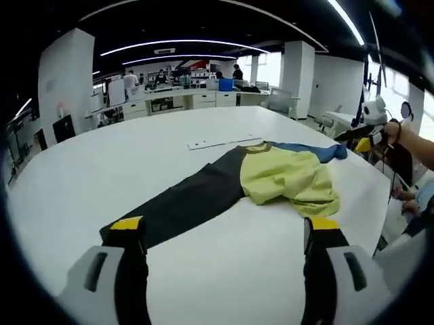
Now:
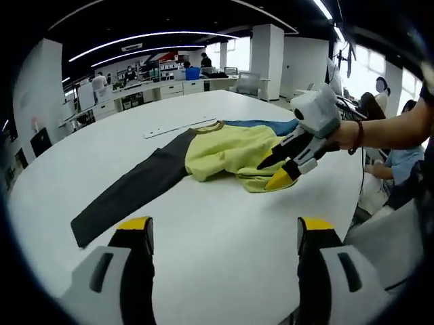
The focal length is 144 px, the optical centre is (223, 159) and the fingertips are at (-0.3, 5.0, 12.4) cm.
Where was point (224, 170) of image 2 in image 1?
[282, 195]
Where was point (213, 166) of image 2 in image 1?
[273, 191]
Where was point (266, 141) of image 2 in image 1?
[315, 169]
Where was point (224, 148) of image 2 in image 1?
[277, 172]
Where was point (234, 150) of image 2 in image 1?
[288, 175]
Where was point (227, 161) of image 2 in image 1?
[287, 188]
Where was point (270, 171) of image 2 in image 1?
[321, 199]
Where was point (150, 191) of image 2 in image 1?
[207, 210]
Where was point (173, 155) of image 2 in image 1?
[227, 173]
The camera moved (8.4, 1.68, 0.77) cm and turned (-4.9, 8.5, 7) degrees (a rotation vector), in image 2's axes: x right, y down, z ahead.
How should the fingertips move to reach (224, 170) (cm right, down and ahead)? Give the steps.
Same point in image 1: (282, 195)
Lens distortion: too large to triangulate
Depth by eye ≈ 31.1 cm
Right of the camera = (x - centre x) · depth / focal length = (224 - 223) · 31.1 / 144 = 0.2 cm
Down from the camera = (y - centre y) · depth / focal length = (170 - 159) · 31.1 / 144 = 2.4 cm
Offset = (right, down, depth) - fingertips = (0.2, 2.4, 31.1) - (-0.3, 5.0, 12.4) = (0.5, -2.6, 18.7) cm
If I closed now, would that point be between the fingertips? no
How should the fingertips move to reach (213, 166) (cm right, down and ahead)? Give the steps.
Same point in image 1: (273, 191)
Lens distortion: too large to triangulate
Depth by eye ≈ 28.7 cm
Right of the camera = (x - centre x) · depth / focal length = (213 - 223) · 28.7 / 144 = -2.0 cm
Down from the camera = (y - centre y) · depth / focal length = (166 - 159) · 28.7 / 144 = 1.4 cm
Offset = (right, down, depth) - fingertips = (-2.0, 1.4, 28.7) - (-0.3, 5.0, 12.4) = (-1.7, -3.6, 16.3) cm
If I closed now, would that point be between the fingertips? no
